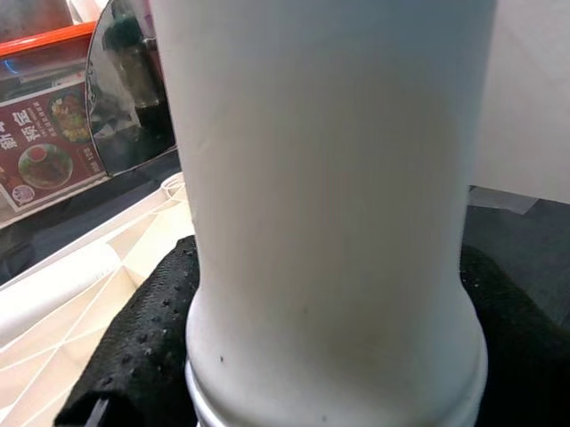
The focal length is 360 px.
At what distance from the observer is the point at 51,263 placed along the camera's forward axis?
1.411 feet

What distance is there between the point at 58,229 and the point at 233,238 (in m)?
0.61

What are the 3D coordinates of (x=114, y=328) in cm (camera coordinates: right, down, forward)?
(-3.0, 2.0, 6.1)

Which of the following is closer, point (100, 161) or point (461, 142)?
point (461, 142)

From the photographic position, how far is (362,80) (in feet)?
0.16

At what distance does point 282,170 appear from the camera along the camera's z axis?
0.05m

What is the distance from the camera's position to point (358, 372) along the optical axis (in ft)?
0.21

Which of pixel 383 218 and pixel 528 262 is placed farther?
pixel 528 262

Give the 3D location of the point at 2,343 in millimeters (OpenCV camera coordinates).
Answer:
(-248, 114, 313)

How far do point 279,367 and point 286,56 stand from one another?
0.167ft

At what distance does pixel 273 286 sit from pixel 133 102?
32.41 inches

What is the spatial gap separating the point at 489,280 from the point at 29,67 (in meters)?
0.84

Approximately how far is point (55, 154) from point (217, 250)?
0.79 meters

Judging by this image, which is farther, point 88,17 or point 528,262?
point 88,17

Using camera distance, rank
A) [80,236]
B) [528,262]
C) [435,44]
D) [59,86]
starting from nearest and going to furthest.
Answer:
[435,44] < [528,262] < [80,236] < [59,86]

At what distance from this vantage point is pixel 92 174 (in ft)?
2.46

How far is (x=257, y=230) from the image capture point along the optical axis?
0.06 m

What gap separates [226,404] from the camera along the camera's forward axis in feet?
0.20

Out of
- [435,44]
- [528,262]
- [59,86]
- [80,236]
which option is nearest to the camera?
[435,44]

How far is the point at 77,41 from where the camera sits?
691 mm

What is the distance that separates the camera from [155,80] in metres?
0.81

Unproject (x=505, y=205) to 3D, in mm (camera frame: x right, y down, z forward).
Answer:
(202, -7, 335)

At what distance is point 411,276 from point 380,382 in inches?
0.81
